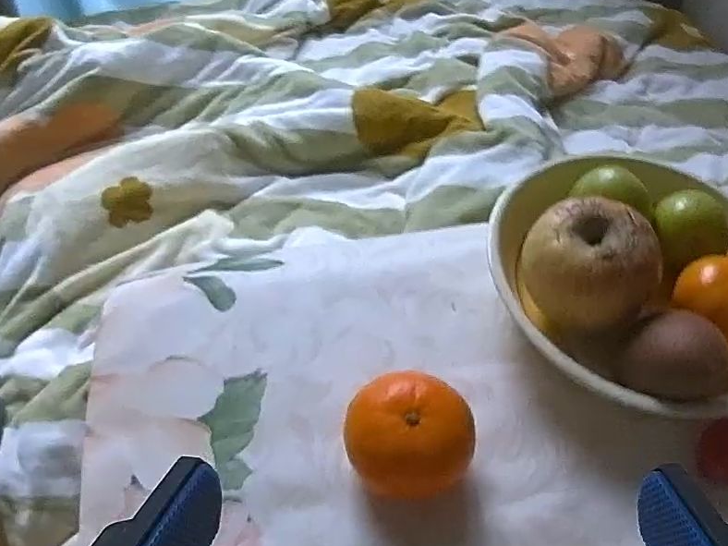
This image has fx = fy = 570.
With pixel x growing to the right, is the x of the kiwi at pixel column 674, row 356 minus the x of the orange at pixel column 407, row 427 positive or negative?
positive
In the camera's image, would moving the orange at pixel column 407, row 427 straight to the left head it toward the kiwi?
no
